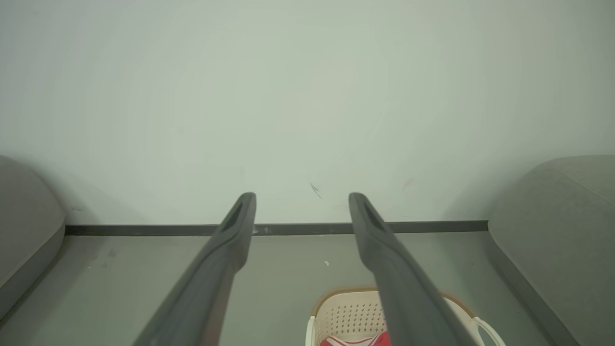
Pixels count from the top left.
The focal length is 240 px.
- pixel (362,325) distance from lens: 0.495 metres
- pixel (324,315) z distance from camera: 0.442 metres
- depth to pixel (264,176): 0.649 metres
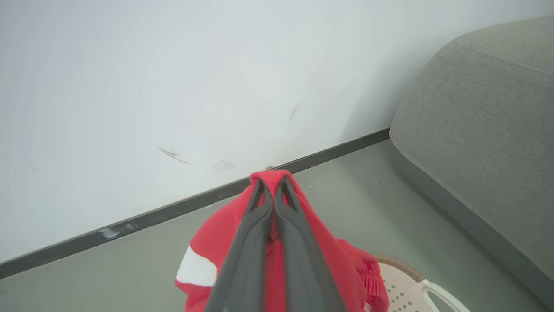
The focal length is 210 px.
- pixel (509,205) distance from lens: 0.300 metres
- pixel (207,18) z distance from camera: 0.288 metres
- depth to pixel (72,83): 0.272 metres
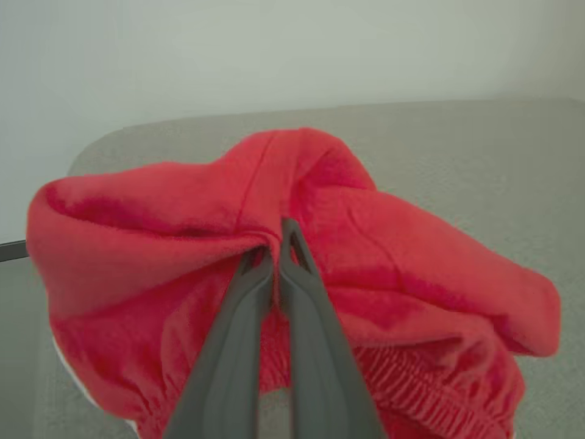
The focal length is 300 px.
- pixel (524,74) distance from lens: 0.620 metres
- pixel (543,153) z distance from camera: 0.341 metres
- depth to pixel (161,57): 0.408 metres
